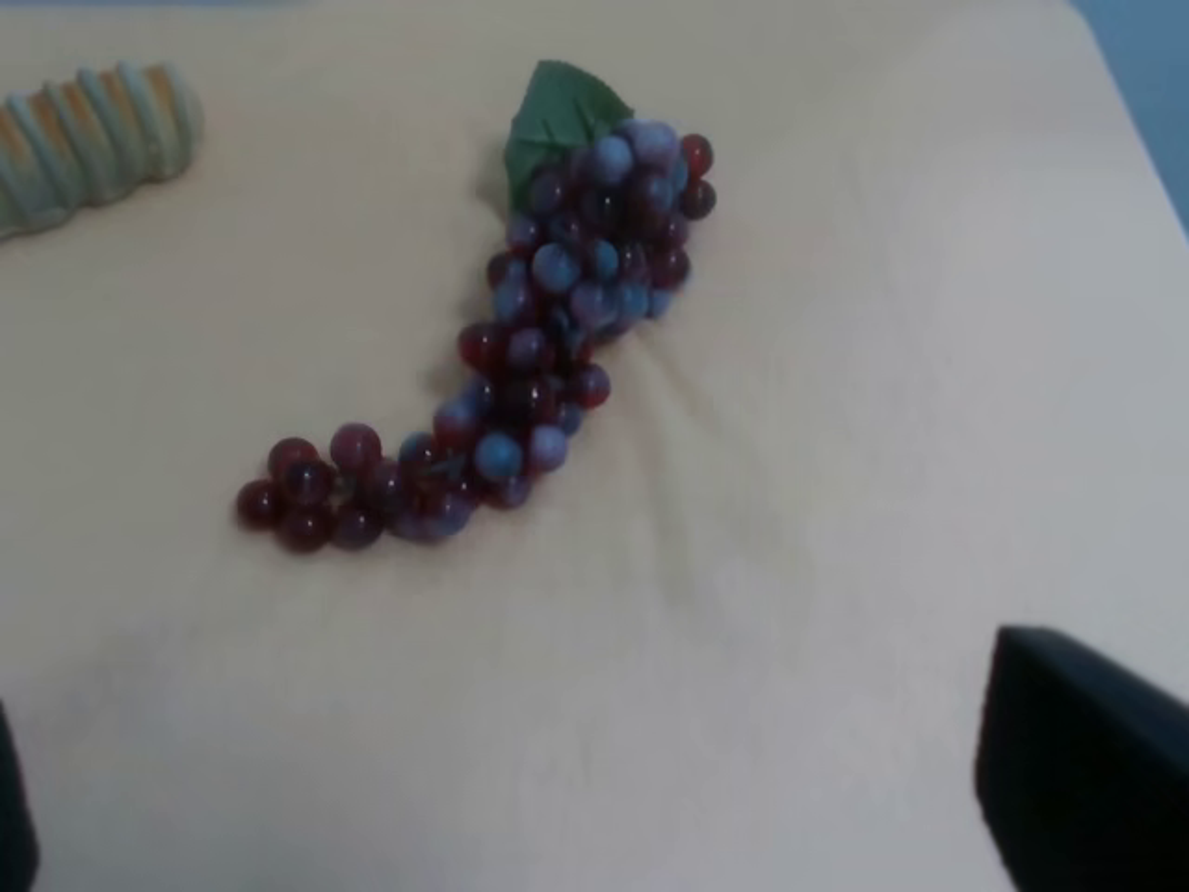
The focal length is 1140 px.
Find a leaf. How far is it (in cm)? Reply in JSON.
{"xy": [567, 110], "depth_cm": 46.5}
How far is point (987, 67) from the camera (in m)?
0.571
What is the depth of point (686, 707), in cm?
38.5
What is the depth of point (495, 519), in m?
0.427
